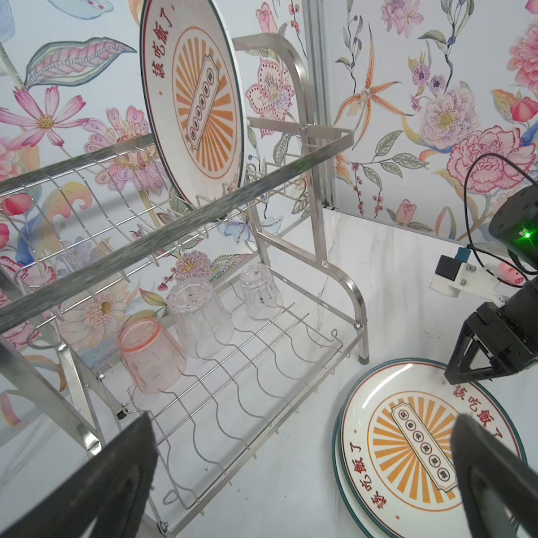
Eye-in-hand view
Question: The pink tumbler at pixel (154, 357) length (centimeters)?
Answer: It measures roughly 10.0 cm.

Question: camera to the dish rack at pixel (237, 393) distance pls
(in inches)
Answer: Close to 18.3 in.

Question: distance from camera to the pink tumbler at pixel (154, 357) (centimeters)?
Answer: The camera is 40.4 cm from the pink tumbler at pixel (154, 357).

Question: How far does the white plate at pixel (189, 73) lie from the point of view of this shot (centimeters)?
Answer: It's roughly 29.7 cm from the lens.

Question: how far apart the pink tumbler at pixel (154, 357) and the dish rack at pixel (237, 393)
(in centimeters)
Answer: Approximately 13.5 cm.

